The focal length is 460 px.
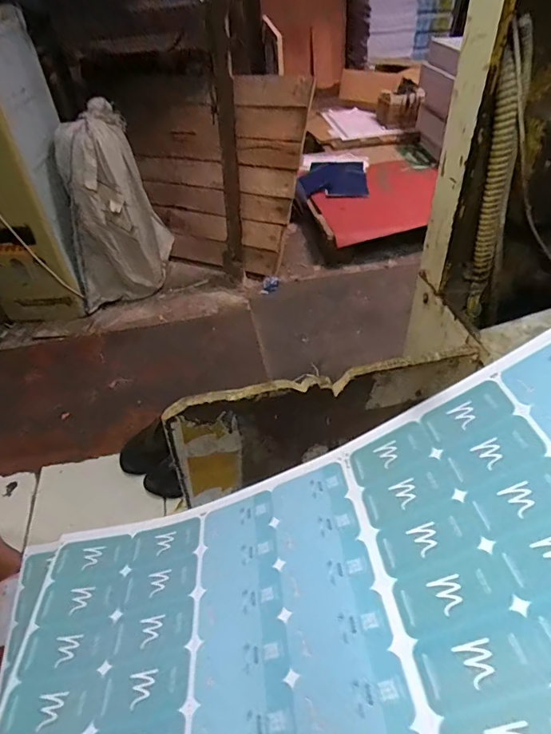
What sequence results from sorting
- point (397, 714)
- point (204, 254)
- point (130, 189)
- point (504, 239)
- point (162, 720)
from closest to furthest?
point (397, 714)
point (162, 720)
point (504, 239)
point (130, 189)
point (204, 254)

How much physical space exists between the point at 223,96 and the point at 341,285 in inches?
28.52

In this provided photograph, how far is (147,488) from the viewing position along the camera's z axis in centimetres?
104.8

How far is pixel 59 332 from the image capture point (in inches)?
62.22

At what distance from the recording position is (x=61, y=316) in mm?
1555

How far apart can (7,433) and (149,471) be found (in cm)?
66.8

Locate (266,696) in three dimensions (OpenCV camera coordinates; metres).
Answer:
(-0.008, 0.283, 0.394)

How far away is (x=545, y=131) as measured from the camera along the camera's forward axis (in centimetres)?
68.2

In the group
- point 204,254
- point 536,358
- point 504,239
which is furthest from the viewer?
point 204,254

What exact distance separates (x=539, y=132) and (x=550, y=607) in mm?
660

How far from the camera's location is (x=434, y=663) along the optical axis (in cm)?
36.7

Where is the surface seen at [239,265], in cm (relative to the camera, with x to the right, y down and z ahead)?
(-12.9, -36.0, 162.4)

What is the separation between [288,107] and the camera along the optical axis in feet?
4.977

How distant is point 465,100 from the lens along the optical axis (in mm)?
646

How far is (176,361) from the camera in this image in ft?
4.636

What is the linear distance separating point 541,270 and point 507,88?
12.06 inches

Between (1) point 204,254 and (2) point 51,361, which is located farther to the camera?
(1) point 204,254

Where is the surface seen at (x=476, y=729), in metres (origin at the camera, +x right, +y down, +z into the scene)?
(0.143, 0.258, 0.326)

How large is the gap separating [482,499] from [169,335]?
1.210 metres

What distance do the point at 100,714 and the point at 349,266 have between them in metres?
1.597

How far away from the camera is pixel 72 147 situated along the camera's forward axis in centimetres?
128.1

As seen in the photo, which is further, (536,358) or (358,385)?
(358,385)

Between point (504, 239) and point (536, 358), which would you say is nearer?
point (536, 358)
